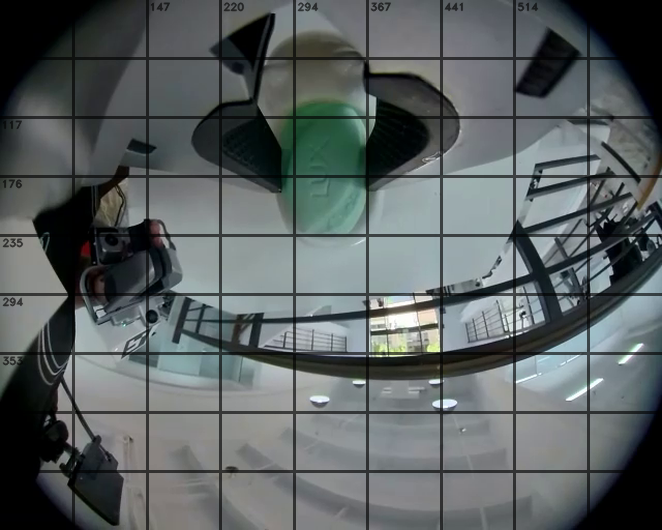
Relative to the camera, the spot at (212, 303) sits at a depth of 76.1 cm.
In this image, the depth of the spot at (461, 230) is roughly 19.2 cm.
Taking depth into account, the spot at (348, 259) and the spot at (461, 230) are 19.4 cm apart.
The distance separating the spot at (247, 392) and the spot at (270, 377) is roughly 82.5 cm.
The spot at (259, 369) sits 372.6 cm from the camera.
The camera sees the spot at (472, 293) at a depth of 40.1 cm.
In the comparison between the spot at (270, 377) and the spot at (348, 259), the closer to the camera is the spot at (348, 259).
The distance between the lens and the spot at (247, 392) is 309.7 cm.
